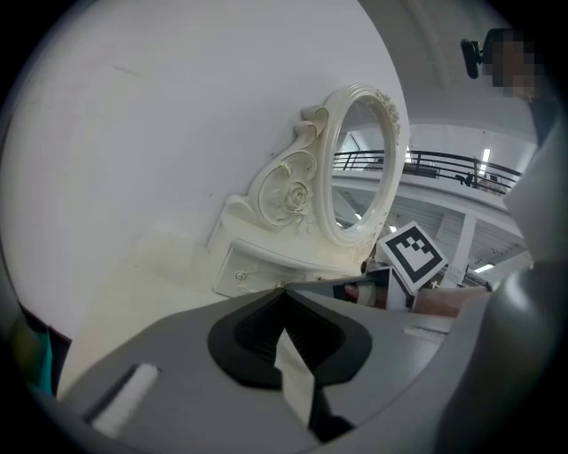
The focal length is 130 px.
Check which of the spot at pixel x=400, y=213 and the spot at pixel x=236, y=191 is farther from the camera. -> spot at pixel x=400, y=213
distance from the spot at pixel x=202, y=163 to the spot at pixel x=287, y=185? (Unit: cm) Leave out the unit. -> 17.8
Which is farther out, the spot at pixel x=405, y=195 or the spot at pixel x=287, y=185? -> spot at pixel x=405, y=195
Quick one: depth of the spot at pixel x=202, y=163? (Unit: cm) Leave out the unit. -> 22.0
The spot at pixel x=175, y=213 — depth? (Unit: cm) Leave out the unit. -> 21.8
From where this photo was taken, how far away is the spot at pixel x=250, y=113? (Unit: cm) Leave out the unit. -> 23.0
